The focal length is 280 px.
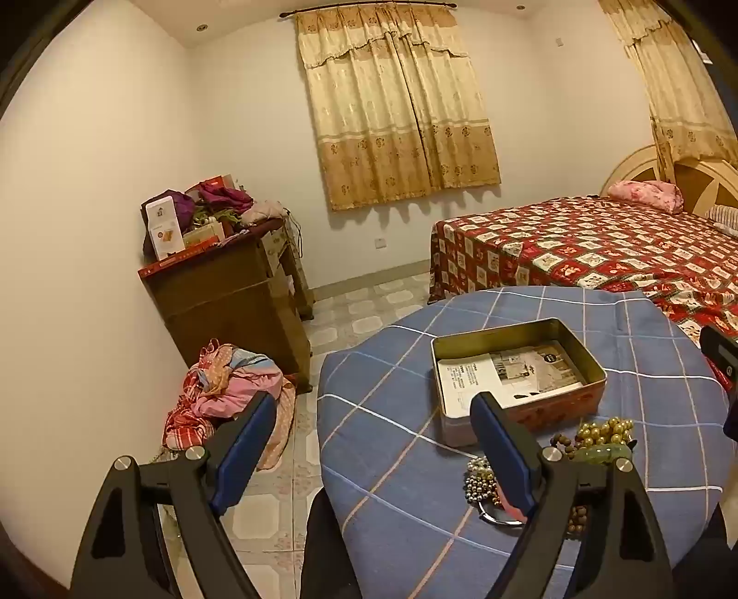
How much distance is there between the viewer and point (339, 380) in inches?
16.15

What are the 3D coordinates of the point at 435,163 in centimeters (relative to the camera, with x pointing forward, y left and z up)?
(202.3, -51.5, 125.2)

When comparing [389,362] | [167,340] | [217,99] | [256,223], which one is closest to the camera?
[389,362]

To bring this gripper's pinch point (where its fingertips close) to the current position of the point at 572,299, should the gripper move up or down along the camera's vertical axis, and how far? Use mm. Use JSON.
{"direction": "up", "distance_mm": 70}

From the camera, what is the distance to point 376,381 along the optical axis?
1.289ft

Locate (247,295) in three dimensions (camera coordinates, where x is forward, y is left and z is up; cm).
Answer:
(111.8, 52.7, 9.3)

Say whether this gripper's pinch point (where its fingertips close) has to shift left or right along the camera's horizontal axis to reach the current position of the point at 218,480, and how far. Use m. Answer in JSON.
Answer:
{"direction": "left", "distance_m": 0.044}

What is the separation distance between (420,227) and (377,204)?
0.429 meters

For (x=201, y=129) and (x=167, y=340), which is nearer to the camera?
(x=167, y=340)

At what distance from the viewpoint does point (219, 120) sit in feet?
5.304

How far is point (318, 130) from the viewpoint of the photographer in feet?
5.917

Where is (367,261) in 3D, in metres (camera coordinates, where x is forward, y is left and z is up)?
(2.395, 0.041, 0.474)

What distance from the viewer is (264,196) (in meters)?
1.990

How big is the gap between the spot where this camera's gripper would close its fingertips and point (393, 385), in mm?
257

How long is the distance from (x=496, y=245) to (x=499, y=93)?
7.146 ft

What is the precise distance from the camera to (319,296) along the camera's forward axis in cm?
242.5

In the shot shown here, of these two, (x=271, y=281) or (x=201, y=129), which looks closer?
(x=271, y=281)

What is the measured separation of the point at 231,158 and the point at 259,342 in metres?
1.602

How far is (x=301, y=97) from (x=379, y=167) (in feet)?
2.915

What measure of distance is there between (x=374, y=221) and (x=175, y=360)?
1.791 metres

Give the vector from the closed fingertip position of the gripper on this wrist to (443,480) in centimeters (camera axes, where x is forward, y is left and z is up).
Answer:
(10.8, -7.0, -12.4)

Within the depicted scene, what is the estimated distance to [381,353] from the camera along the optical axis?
45.1 centimetres

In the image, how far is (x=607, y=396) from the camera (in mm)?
256

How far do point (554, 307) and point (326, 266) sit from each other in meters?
2.071

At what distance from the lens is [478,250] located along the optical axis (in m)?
1.059

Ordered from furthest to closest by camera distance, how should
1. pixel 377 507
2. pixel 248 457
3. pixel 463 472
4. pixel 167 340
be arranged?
pixel 167 340
pixel 463 472
pixel 377 507
pixel 248 457
